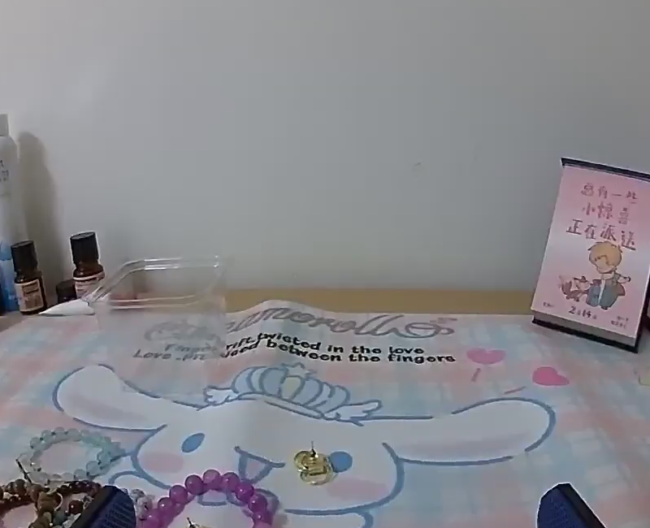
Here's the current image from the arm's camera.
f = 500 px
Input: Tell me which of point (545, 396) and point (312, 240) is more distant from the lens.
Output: Point (312, 240) is further away.
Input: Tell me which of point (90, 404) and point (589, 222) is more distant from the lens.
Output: Point (589, 222) is further away.
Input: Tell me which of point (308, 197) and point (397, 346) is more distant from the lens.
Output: Point (308, 197) is further away.
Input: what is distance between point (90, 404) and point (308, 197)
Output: Somewhere around 0.318m.
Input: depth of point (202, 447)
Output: Roughly 0.269m.
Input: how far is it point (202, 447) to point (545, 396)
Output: Roughly 0.228m.
